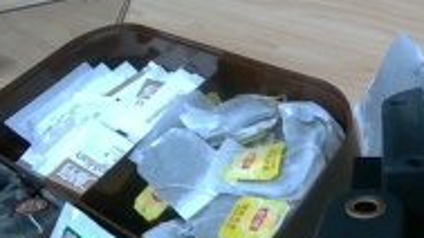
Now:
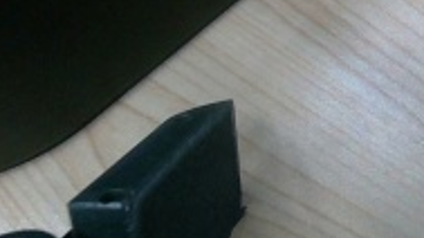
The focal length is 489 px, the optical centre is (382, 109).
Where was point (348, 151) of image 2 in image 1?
out of view
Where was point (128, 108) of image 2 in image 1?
out of view
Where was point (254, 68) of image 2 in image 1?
out of view
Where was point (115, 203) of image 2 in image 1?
on the gripper
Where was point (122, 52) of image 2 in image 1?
out of view
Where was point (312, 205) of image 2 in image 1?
out of view
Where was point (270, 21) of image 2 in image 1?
out of view
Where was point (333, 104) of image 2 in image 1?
out of view
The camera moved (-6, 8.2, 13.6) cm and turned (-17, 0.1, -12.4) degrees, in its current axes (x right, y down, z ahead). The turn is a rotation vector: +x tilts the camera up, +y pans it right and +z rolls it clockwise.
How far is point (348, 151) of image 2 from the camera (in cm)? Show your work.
Match in image 1: out of view, so can't triangulate
Depth ≈ 10.7 cm
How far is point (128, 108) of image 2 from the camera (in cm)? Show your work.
Match in image 1: out of view, so can't triangulate
Depth ≈ 11.2 cm
